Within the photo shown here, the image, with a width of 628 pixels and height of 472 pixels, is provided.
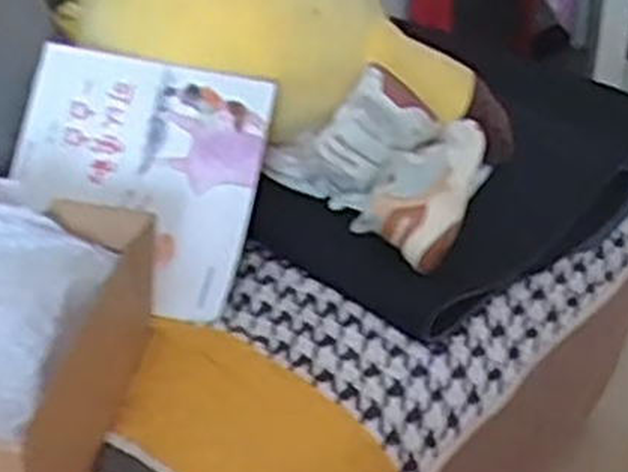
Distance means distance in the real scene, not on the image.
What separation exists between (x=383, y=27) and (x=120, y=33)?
252 mm

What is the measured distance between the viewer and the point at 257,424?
0.64 metres

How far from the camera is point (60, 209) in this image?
708mm

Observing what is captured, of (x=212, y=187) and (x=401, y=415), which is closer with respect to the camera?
(x=401, y=415)

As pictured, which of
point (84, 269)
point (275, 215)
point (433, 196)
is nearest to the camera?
point (84, 269)

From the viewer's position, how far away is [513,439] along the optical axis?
1050mm

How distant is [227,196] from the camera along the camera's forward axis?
0.81 metres

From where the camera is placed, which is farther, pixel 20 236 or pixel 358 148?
pixel 358 148

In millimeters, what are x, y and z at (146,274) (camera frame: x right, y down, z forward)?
(-128, 29, 731)

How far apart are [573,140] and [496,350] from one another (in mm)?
225

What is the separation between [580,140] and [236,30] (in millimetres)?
337

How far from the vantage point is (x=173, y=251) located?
0.80 meters

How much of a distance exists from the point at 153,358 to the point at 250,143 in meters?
0.21

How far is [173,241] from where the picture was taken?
2.638 ft

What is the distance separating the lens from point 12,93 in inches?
32.89

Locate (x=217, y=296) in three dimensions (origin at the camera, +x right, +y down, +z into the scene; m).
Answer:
(-0.079, 0.050, 0.782)

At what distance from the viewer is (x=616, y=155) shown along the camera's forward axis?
85.6 centimetres

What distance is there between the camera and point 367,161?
0.79m

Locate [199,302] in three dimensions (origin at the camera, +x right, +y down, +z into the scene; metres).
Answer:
(-0.094, 0.055, 0.785)

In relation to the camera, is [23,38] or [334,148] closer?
[334,148]

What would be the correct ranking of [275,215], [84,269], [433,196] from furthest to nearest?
[275,215], [433,196], [84,269]

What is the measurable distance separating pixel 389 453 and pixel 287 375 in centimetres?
9.2

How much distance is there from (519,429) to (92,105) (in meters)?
0.58
